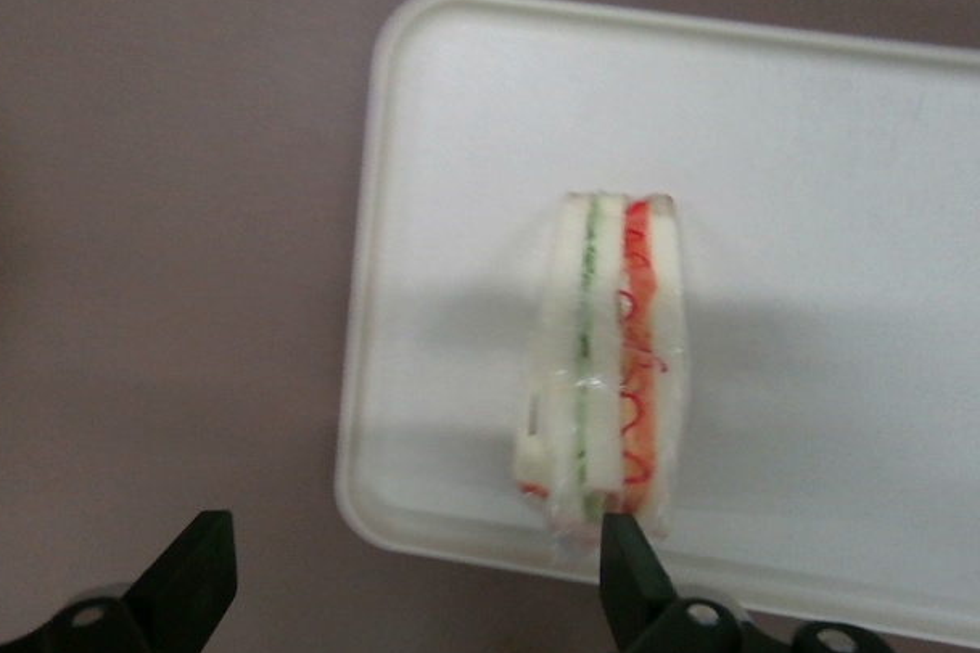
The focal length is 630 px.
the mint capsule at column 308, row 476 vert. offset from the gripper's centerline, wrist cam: No mint capsule visible.
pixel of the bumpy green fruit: Bumpy green fruit not found.
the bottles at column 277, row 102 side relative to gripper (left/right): Not in this picture.
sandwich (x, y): column 613, row 369
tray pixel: column 819, row 168
